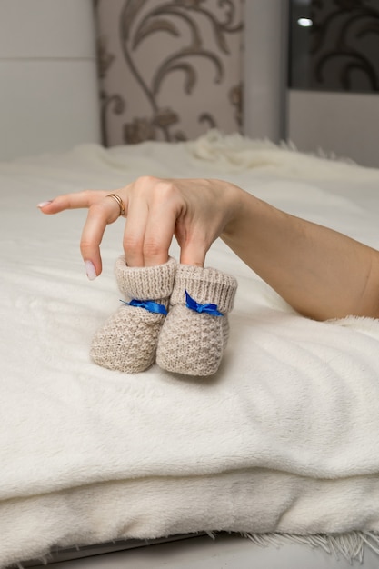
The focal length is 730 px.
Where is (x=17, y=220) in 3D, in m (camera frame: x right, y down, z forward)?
(-0.33, -0.12, 1.38)

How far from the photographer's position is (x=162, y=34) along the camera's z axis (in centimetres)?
303

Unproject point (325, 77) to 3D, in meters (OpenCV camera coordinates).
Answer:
(0.50, -0.76, 2.66)

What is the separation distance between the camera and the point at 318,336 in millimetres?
786

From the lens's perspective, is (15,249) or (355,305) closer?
(355,305)

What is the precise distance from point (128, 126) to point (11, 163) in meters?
1.09

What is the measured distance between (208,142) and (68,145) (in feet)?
2.71

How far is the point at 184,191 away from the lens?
2.28 feet

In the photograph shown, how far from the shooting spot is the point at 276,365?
71cm

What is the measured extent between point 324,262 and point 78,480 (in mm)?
401

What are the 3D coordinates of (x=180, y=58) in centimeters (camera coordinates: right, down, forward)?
(-4, -95, 307)

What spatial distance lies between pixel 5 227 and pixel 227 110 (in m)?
2.00

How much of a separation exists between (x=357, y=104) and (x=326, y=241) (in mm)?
1745

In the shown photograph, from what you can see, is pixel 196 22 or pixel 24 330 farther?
pixel 196 22

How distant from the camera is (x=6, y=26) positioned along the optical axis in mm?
2668

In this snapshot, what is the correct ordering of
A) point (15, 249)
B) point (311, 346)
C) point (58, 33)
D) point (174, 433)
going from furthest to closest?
1. point (58, 33)
2. point (15, 249)
3. point (311, 346)
4. point (174, 433)

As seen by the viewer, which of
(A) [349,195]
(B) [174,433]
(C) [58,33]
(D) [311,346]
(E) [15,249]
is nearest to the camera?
(B) [174,433]

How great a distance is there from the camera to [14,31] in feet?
8.81

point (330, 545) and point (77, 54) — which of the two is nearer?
point (330, 545)

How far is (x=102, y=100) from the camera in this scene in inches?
123

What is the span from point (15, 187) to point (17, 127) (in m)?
1.13

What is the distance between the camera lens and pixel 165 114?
3119 millimetres

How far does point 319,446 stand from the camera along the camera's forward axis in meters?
0.66
